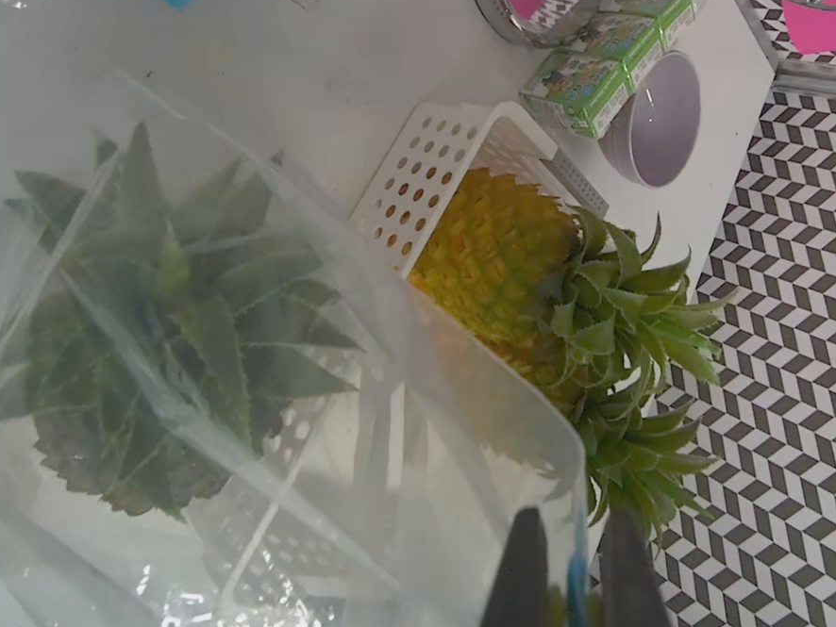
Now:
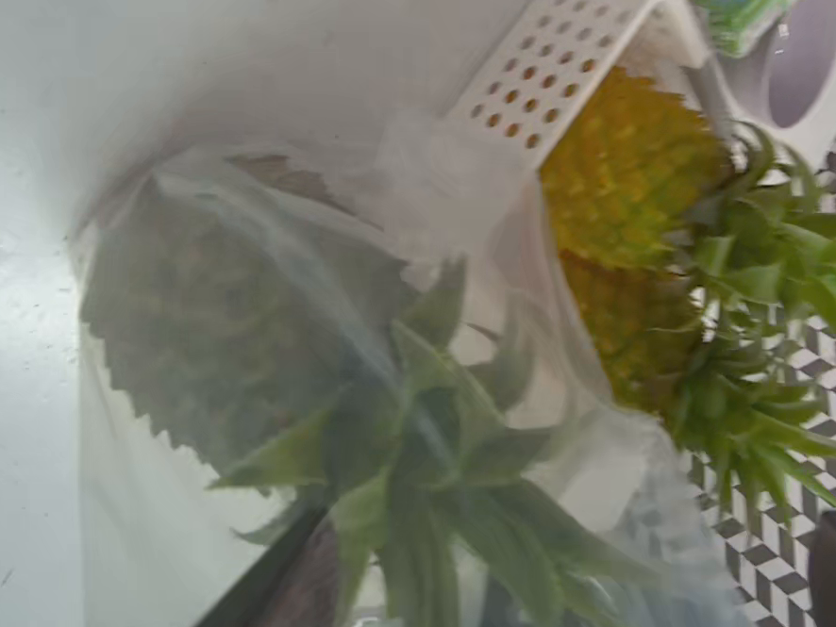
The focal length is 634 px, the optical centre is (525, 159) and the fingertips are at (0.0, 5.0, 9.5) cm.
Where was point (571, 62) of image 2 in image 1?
[434, 176]
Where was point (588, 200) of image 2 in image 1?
[460, 288]
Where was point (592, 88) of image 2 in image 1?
[449, 197]
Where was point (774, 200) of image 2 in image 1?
[599, 270]
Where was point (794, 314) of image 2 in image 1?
[640, 358]
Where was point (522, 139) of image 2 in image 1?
[399, 247]
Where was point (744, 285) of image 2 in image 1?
[587, 341]
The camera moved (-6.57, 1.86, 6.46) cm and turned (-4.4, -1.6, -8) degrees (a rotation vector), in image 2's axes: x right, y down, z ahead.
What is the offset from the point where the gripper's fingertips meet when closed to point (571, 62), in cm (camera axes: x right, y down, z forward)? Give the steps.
Same point in image 1: (434, 176)
Lens distortion: small
With the camera's turn undone = (434, 176) rotated by (4.4, 1.6, 8) degrees = (454, 116)
Disparity in x = 454 - 571 = -117 px
Pixels from centre = 454 - 525 = -71 px
Depth = (focal length * move right - pixels from centre * move ahead) / disparity = (634 * (-6.57) - (-71) * 6.46) / (-117) = (-4165.38 - (-458.66)) / (-117) = -3706.72 / (-117) = 31.7 cm
Right of the camera ~ 2.3 cm
Down from the camera ~ -4.5 cm
Offset = (right, down, depth) - fingertips = (2.3, -4.5, 31.7) - (0.0, 5.0, 9.5) = (2.3, -9.5, 22.2) cm
Is that point where the fingertips would close? no
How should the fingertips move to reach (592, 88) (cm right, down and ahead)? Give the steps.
Same point in image 1: (449, 197)
Lens distortion: small
With the camera's turn undone = (449, 197) rotated by (4.4, 1.6, 8) degrees = (466, 139)
Disparity in x = 466 - 592 = -126 px
Pixels from centre = 466 - 525 = -59 px
Depth = (focal length * move right - pixels from centre * move ahead) / disparity = (634 * (-6.57) - (-59) * 6.46) / (-126) = (-4165.38 - (-381.14)) / (-126) = -3784.24 / (-126) = 30.0 cm
Right of the camera ~ 3.1 cm
Down from the camera ~ -3.2 cm
Offset = (right, down, depth) - fingertips = (3.1, -3.2, 30.0) - (0.0, 5.0, 9.5) = (3.1, -8.2, 20.5) cm
Is that point where the fingertips would close? no
